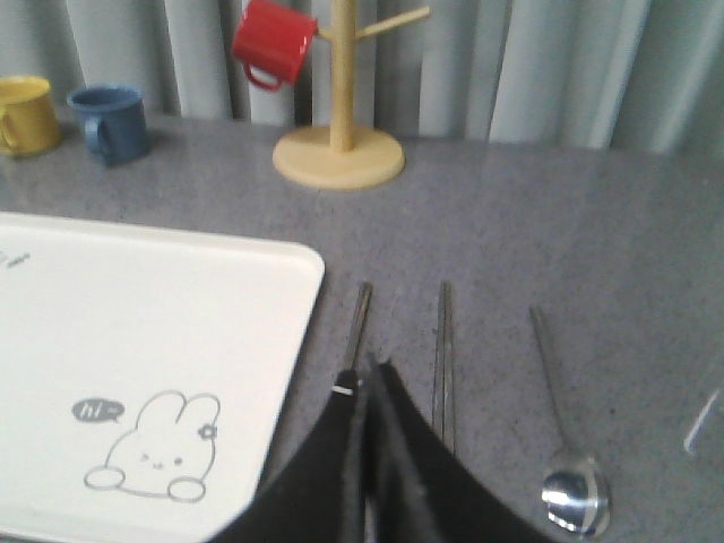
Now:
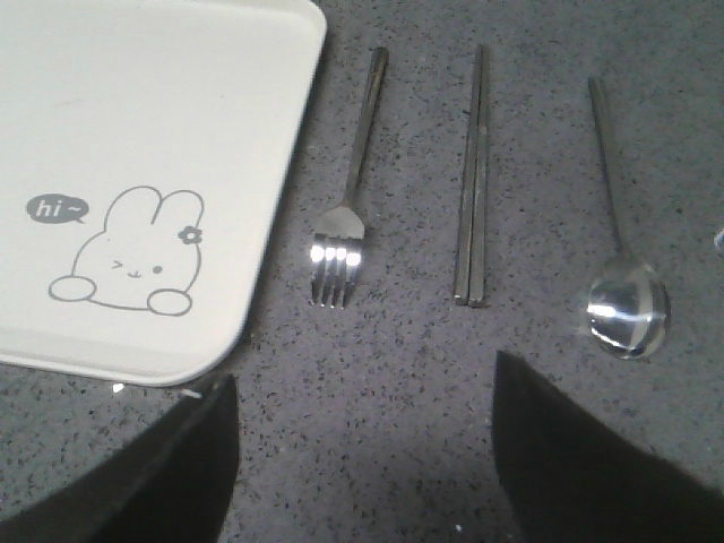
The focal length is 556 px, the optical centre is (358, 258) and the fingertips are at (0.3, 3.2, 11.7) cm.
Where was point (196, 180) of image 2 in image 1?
[215, 386]
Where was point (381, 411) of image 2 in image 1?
out of view
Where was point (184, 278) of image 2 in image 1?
[200, 469]
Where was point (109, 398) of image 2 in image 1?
out of view
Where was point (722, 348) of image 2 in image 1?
[659, 529]
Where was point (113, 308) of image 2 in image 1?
[138, 494]
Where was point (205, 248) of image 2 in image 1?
[219, 443]
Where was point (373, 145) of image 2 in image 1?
[360, 357]
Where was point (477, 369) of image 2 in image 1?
out of view
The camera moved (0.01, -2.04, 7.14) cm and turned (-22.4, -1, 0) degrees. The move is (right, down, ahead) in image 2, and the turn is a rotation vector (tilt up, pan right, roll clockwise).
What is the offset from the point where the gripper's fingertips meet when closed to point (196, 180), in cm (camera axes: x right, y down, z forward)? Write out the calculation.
Same point in image 1: (215, 386)
Lens distortion: small
Without the rotation = (215, 386) rotated by (22.4, 1, 0) degrees = (227, 166)
Shift in x = 227 - 196 = 31 px
Pixels from centre = 227 - 358 = -131 px
Depth = (focal length * move right - pixels from centre * move ahead) / shift = (556 * 0.01 - (-131) * 7.14) / 31 = (5.56 - (-935.34)) / 31 = 940.9 / 31 = 30.4 cm
Right of the camera = (x - centre x) * depth / focal length = (196 - 358) * 30.4 / 556 = -8.9 cm
Down from the camera = (y - centre y) * depth / focal length = (180 - 258) * 30.4 / 556 = -4.3 cm
Offset = (right, down, depth) - fingertips = (-8.9, -4.3, 30.4) - (0.3, 3.2, 11.7) = (-9.2, -7.5, 18.7) cm
Would the fingertips close on that exact spot? no
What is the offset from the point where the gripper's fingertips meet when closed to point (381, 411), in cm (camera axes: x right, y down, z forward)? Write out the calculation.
Same point in image 1: out of view, so can't triangulate
Depth by eye: about 23.8 cm
Right of the camera = (x - centre x) * depth / focal length = (381 - 358) * 23.8 / 556 = 1.0 cm
Down from the camera = (y - centre y) * depth / focal length = (411 - 258) * 23.8 / 556 = 6.5 cm
Offset = (right, down, depth) - fingertips = (1.0, 6.5, 23.8) - (0.3, 3.2, 11.7) = (0.7, 3.3, 12.1) cm
Would the fingertips close on that exact spot? no
